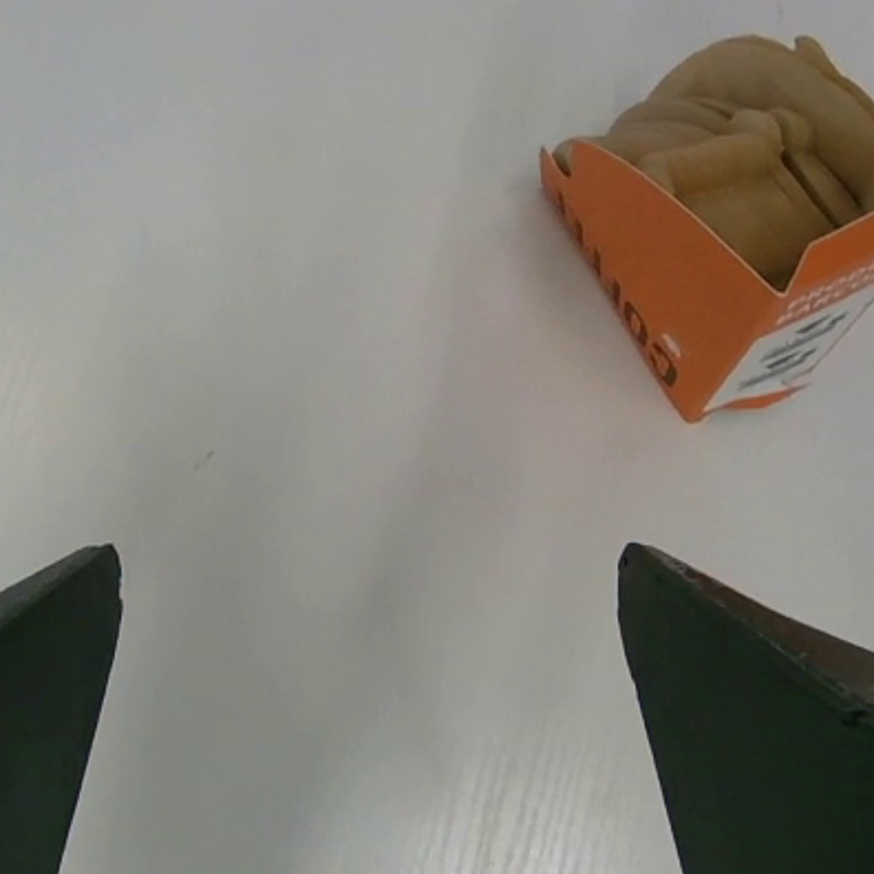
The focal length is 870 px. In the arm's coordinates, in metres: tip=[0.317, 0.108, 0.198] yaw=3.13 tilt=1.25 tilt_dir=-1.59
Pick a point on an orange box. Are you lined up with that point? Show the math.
Orange box: pixel (727, 340)
Where the gripper would land if lowered straight down: (371, 685)
Gap right in the picture ≈ 0.112 m
Gap up in the picture ≈ 0.094 m
Picture right, in the arm's axes = (cos(yaw), sin(yaw)) = (cos(3.13), sin(3.13)) = (-1.000, 0.012)
Picture up, in the arm's axes = (-sin(yaw), cos(yaw)) = (-0.012, -1.000)
Move = gap right × picture right + gap up × picture up = 0.112 × (-1.000, 0.012) + 0.094 × (-0.012, -1.000) = (-0.113, -0.093) m
New position = tip + move = (0.317, 0.108) + (-0.113, -0.093) = (0.204, 0.015) m
Distance to move = √((-0.113)² + (-0.093)²) = 0.146 m
Lined up (within 0.02 m)? 0.146 ≥ 0.02, so no
